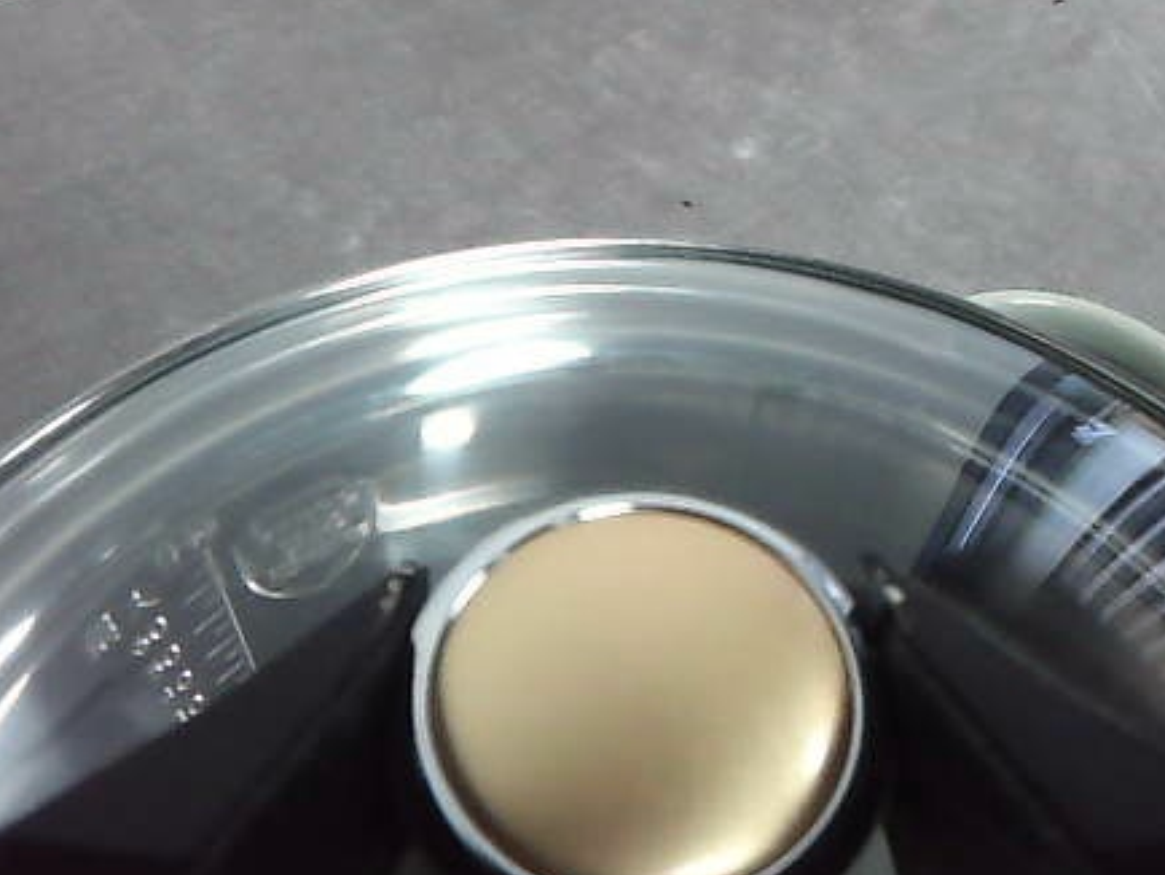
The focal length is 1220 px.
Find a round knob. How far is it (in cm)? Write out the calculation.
Position in the image: (640, 680)
Edge pixels: (436, 749), (852, 666)
Apparent size = sqrt((852 - 436)^2 + (749 - 666)^2) = 424 px
Real size: about 3.7 cm
Depth = focal length * real size / apparent size = 1220 * 3.7 / 424 = 10.6 cm
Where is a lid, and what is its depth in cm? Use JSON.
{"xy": [830, 433], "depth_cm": 20.3}
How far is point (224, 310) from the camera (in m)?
0.409
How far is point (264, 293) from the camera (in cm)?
41.5
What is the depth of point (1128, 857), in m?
0.077
